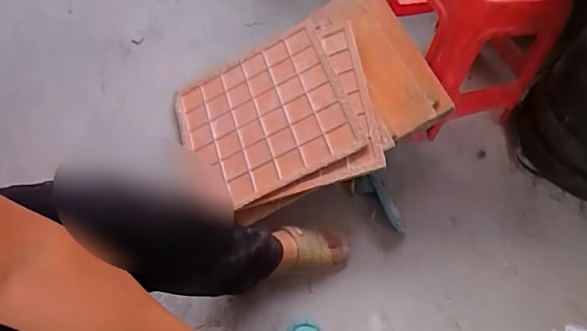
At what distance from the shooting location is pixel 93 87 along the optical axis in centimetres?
103.7

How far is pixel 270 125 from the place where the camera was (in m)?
0.920

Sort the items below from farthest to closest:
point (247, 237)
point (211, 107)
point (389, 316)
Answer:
point (211, 107) > point (389, 316) > point (247, 237)

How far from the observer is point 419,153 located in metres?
1.035

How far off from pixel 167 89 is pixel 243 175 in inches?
11.23

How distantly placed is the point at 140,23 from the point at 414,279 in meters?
0.866

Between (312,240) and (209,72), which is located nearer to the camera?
(312,240)

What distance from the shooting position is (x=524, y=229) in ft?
3.129

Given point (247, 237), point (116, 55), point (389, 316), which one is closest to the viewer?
point (247, 237)

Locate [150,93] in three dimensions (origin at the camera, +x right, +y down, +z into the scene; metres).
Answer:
(-0.314, -0.158, 1.036)

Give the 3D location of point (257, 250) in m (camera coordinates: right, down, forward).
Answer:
(-0.057, 0.137, 0.756)

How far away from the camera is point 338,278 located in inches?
34.62

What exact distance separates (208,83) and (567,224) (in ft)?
2.571

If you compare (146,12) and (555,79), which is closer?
(555,79)

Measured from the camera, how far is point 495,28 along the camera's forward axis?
2.620 ft

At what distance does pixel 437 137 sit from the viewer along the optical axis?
3.390ft

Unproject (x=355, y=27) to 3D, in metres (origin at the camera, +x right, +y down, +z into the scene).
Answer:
(0.125, -0.278, 0.952)

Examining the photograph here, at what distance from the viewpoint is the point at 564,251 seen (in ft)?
2.973

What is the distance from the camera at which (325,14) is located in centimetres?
95.9

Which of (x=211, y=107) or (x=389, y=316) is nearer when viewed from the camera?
(x=389, y=316)

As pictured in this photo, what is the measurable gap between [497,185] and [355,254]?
348 millimetres

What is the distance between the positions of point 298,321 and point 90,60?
0.728m

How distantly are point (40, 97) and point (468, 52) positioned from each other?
87.6 centimetres
